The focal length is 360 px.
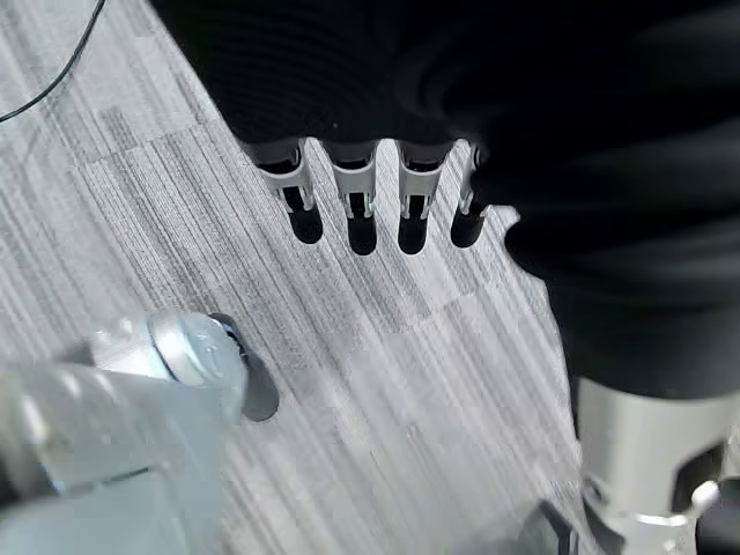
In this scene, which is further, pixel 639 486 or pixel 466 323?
pixel 466 323

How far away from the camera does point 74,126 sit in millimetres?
494

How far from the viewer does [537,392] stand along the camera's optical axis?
0.613m

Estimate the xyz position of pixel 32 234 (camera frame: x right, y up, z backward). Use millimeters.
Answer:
(-460, 86, -481)

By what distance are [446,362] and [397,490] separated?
8.29 inches

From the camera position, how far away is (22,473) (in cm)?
7.0

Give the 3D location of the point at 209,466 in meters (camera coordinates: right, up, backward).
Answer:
(-0.072, -0.072, -0.155)

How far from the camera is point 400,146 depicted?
11.8 cm

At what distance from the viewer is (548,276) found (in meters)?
0.062

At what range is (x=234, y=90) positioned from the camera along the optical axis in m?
0.071

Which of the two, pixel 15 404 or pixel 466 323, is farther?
pixel 466 323

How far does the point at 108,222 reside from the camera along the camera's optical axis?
49.8 cm

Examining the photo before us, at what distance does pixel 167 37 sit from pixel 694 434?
0.701 metres

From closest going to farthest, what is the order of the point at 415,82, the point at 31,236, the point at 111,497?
the point at 415,82, the point at 111,497, the point at 31,236

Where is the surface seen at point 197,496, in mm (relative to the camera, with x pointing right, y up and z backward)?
(-69, -75, -138)

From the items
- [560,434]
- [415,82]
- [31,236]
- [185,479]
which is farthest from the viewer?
[560,434]

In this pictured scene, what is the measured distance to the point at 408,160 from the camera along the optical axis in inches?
5.07

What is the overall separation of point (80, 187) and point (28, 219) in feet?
0.251

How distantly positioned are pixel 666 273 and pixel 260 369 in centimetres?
53.4

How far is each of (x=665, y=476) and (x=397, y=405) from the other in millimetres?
515

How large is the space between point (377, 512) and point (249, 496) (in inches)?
7.51

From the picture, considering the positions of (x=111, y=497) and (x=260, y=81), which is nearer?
(x=260, y=81)

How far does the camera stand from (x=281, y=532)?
0.526 m
